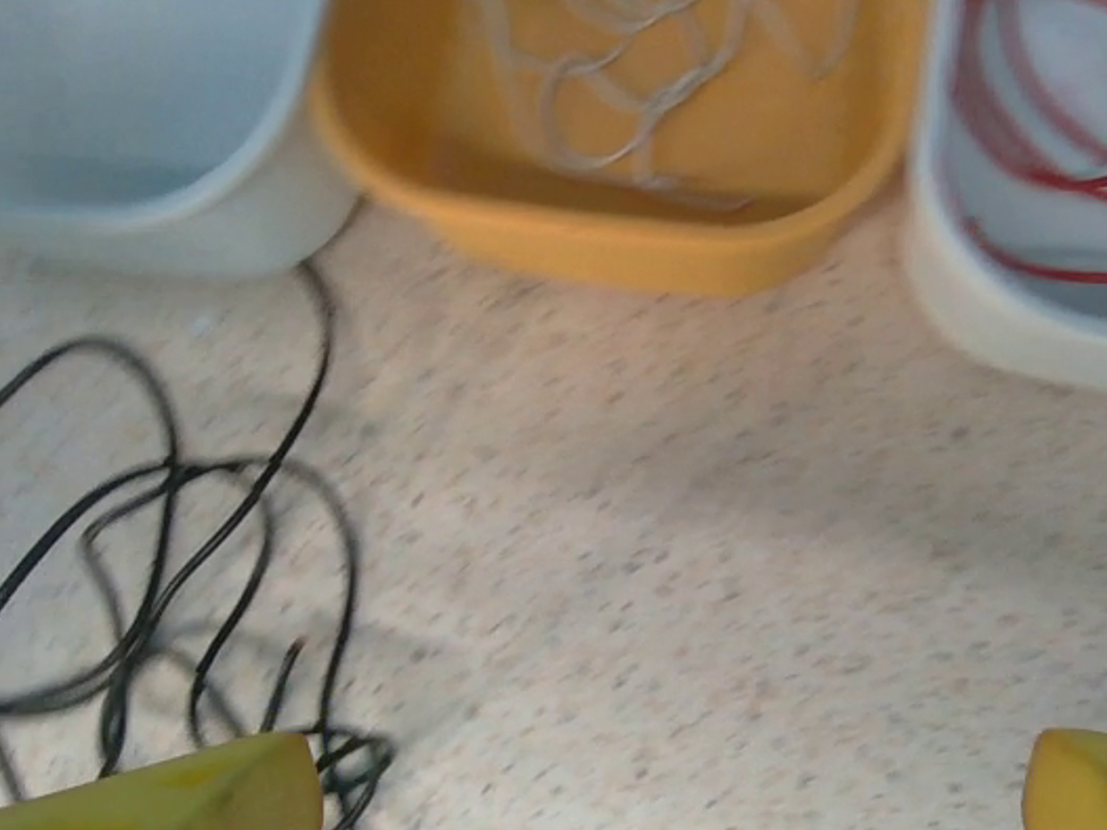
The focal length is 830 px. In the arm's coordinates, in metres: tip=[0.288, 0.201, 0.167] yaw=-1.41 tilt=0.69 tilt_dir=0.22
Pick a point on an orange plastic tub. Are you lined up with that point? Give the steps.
Orange plastic tub: pixel (797, 148)
Spot straight below the gripper: (692, 709)
Offset right in the image ≈ 0.038 m
Offset up in the image ≈ 0.179 m
Image right, in the arm's axes = (cos(yaw), sin(yaw)) = (cos(-1.41), sin(-1.41)) = (0.160, -0.987)
Image up, in the arm's axes = (-sin(yaw), cos(yaw)) = (0.987, 0.160)
Move = offset right × image right + offset up × image up = 0.038 × (0.160, -0.987) + 0.179 × (0.987, 0.160) = (0.183, -0.009) m
Goal = tip + move = (0.288, 0.201) + (0.183, -0.009) = (0.471, 0.192) m
Length of the move = √(0.183² + (-0.009)²) = 0.183 m
Lined up (within 0.02 m)? 0.183 ≥ 0.02, so no
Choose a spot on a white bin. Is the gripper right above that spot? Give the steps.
White bin: pixel (154, 148)
Spot straight below the gripper: (692, 709)
Offset right in the image ≈ -0.186 m
Offset up in the image ≈ 0.190 m
Image right, in the arm's axes = (cos(yaw), sin(yaw)) = (cos(-1.41), sin(-1.41)) = (0.160, -0.987)
Image up, in the arm's axes = (-sin(yaw), cos(yaw)) = (0.987, 0.160)
Move = offset right × image right + offset up × image up = -0.186 × (0.160, -0.987) + 0.190 × (0.987, 0.160) = (0.158, 0.214) m
Goal = tip + move = (0.288, 0.201) + (0.158, 0.214) = (0.446, 0.415) m
Length of the move = √(0.158² + 0.214²) = 0.266 m
Lined up (within 0.02 m)? 0.266 ≥ 0.02, so no
